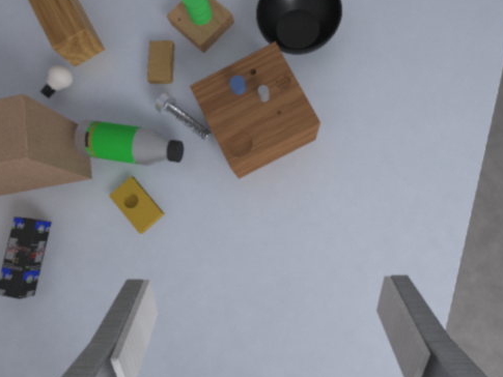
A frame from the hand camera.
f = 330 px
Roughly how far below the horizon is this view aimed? 79°.
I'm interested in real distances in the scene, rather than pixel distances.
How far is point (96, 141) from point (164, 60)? 15.6 centimetres.
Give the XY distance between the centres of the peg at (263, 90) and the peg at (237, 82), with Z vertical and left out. 3.5 centimetres.
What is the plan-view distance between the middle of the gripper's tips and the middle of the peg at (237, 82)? 21.8 centimetres.
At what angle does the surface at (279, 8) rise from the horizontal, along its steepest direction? 43°.
